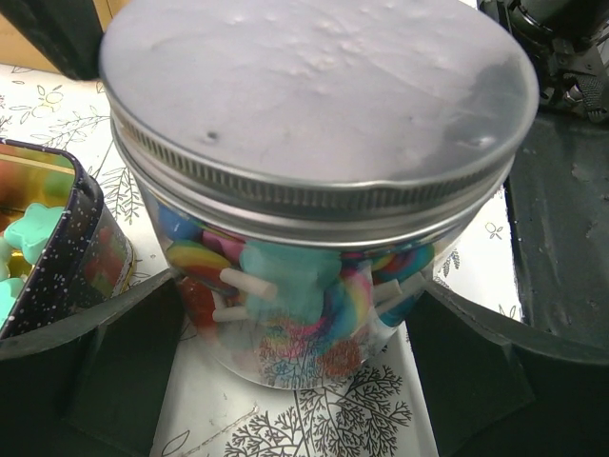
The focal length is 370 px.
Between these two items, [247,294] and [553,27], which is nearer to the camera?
[247,294]

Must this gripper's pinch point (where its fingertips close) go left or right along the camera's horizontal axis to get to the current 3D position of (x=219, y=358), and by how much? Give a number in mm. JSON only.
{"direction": "left", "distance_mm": 26}

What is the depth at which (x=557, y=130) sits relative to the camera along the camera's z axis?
0.780ft

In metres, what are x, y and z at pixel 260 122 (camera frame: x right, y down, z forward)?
(-0.006, -0.018, 0.061)

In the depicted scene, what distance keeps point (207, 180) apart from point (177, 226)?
2.0 cm

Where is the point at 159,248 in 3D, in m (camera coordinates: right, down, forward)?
(-0.059, 0.007, 0.158)

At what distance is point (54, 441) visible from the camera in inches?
2.79

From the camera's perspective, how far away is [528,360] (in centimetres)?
6.7

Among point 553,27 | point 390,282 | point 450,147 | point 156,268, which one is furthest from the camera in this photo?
point 553,27

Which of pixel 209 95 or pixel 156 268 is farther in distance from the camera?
pixel 156 268

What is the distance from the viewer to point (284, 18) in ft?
0.252

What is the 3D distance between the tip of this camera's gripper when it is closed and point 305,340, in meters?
0.053

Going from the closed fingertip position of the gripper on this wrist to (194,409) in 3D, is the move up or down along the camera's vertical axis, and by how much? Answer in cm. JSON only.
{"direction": "down", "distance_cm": 4.5}

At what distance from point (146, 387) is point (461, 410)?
3.41 inches

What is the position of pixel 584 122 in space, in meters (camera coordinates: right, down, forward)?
(0.191, -0.073, 0.244)

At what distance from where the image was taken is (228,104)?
0.205 feet

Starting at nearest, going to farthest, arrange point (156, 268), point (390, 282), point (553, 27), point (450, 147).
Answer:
1. point (450, 147)
2. point (390, 282)
3. point (156, 268)
4. point (553, 27)

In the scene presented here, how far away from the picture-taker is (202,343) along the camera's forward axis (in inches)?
5.58

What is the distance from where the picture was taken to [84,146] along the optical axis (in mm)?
179

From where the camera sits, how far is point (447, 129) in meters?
0.062

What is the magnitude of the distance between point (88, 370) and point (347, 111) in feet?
0.243

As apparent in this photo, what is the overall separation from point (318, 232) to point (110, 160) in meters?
0.152

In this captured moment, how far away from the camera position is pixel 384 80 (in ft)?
0.224

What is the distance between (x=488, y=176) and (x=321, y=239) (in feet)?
0.099

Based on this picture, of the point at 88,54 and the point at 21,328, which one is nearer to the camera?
the point at 88,54

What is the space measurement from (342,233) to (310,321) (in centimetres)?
3.5

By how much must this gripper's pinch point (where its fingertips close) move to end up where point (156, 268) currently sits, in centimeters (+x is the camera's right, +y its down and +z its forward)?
(-5.7, -0.3, 0.5)
